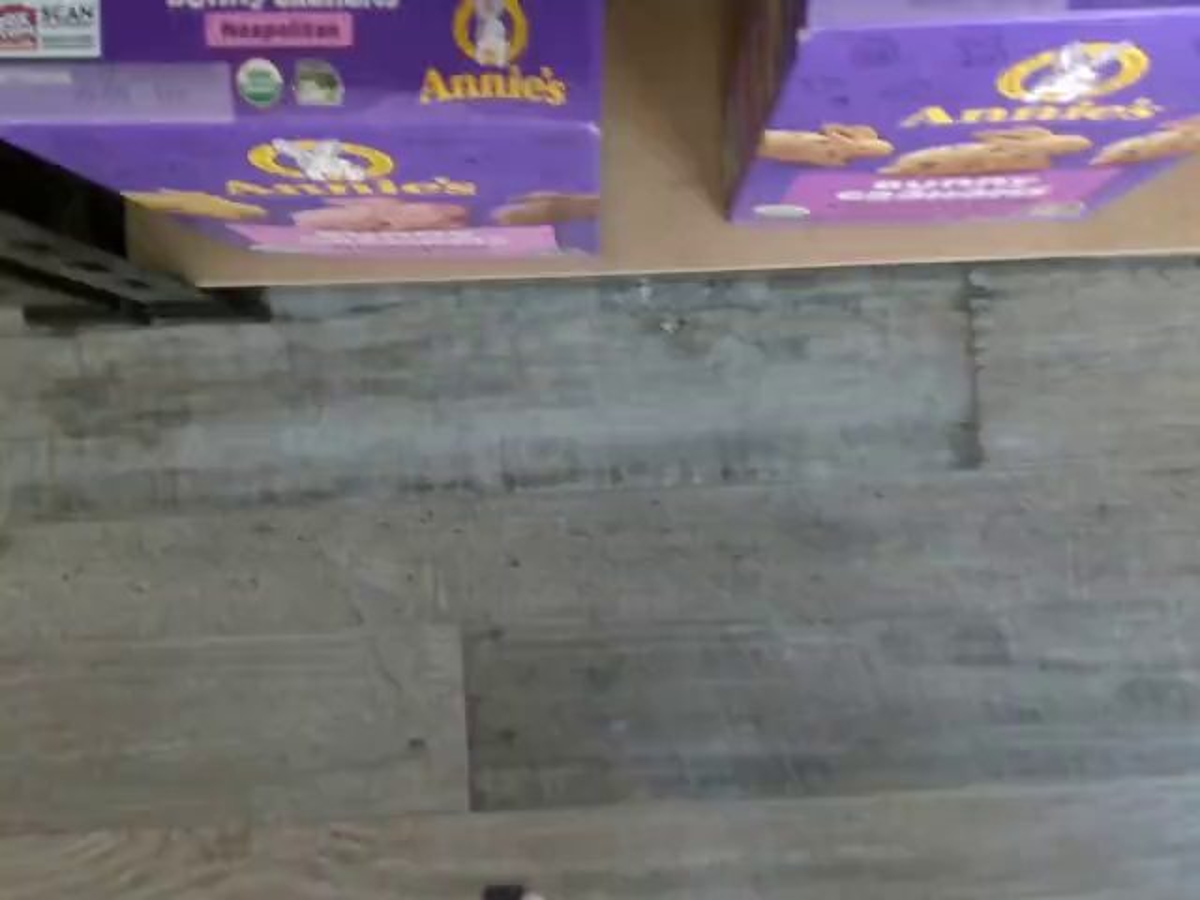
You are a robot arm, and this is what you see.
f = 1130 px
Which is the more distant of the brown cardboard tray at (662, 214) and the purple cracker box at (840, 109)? brown cardboard tray
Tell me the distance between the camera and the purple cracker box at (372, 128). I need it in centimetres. 25.3
